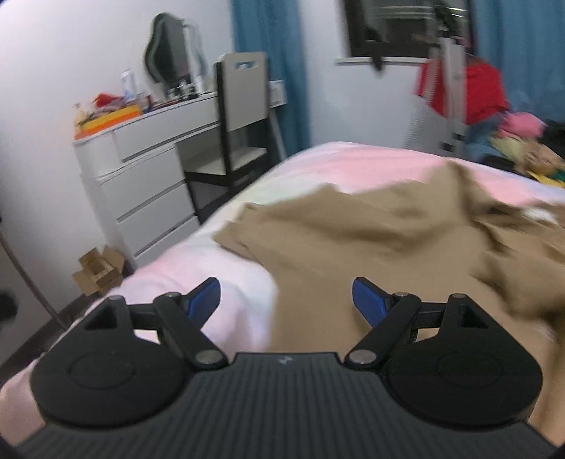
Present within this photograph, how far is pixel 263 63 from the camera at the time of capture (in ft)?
3.71

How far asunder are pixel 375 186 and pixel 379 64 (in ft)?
4.41

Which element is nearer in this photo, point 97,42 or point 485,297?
point 485,297

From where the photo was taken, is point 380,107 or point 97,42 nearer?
point 97,42

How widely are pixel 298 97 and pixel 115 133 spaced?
3.928 feet

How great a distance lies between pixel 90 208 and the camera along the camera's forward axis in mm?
1055

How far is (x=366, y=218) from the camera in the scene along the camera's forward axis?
0.735ft

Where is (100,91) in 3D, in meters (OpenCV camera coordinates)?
(-0.925, -0.642, 0.938)

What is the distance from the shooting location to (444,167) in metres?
0.26

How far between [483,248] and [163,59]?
1621 millimetres

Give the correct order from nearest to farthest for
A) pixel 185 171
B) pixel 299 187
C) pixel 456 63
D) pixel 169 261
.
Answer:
pixel 169 261 → pixel 299 187 → pixel 456 63 → pixel 185 171

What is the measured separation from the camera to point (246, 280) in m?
0.21

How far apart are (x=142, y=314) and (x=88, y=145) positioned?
96.0 cm

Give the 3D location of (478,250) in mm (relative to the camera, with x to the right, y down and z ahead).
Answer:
(179, 28, 197)

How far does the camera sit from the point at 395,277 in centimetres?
19.3

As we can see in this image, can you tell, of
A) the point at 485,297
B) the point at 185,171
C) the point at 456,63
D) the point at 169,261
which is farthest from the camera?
the point at 185,171

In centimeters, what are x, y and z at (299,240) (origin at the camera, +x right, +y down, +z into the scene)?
(1.1, 1.8, 24.0)

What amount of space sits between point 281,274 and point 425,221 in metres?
0.14

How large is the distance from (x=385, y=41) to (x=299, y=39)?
54.6 centimetres

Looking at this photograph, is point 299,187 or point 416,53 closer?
point 299,187

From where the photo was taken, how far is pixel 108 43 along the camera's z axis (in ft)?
2.85

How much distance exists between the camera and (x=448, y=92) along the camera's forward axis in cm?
66.8

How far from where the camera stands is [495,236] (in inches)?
7.89
